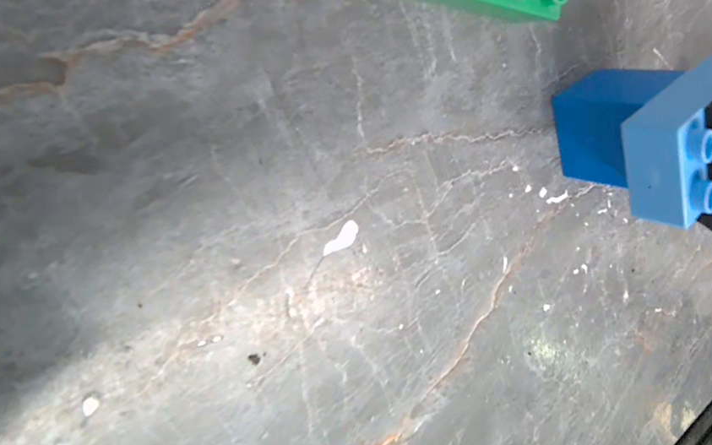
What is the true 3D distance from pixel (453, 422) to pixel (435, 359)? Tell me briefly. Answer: Roughly 0.027 metres in a straight line.
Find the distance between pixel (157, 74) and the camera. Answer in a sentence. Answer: It's about 0.125 metres away.
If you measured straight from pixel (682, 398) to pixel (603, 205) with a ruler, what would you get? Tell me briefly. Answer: ~0.162 metres
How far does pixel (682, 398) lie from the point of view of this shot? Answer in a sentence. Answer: I'd say 0.319 metres.
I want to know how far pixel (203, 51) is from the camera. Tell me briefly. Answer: Looks like 0.129 metres.
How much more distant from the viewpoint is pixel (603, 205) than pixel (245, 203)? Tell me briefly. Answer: Around 0.091 metres deeper.
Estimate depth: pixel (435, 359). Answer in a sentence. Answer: It's about 0.189 metres away.
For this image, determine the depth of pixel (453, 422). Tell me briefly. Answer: Estimated at 0.201 metres.
